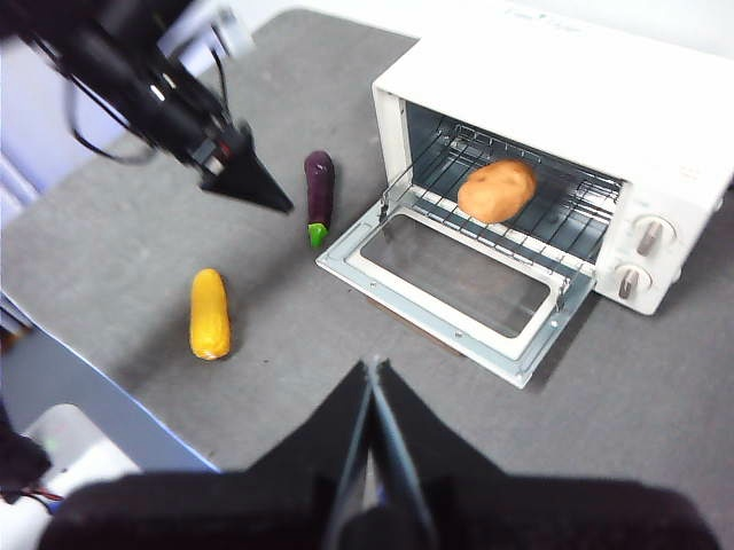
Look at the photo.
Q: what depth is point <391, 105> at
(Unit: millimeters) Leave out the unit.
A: 595
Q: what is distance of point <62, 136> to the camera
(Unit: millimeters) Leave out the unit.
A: 1425
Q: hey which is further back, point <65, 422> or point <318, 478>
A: point <65, 422>
